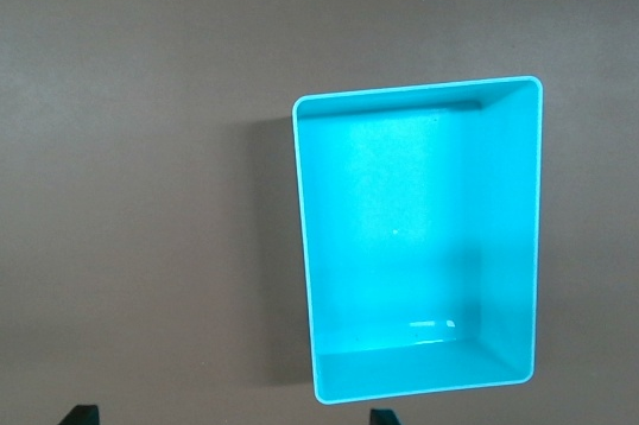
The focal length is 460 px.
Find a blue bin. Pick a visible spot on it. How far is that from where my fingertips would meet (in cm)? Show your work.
Where the fingertips would meet: pixel (238, 417), depth ≈ 16.4 cm
Blue bin: pixel (421, 176), depth ≈ 55.1 cm
Forward = object depth - fingertip depth = 55.1 - 16.4 = 38.7 cm
Right of the fingertips ≈ 19.3 cm
Down from the fingertips ≈ -14.8 cm
Distance = sqrt(forward^2 + right^2 + down^2) = sqrt(38.7^2 + 19.3^2 + (-14.8)^2) = 45.7 cm
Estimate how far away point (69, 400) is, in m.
0.594
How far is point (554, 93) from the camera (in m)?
0.538
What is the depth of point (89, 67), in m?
0.513
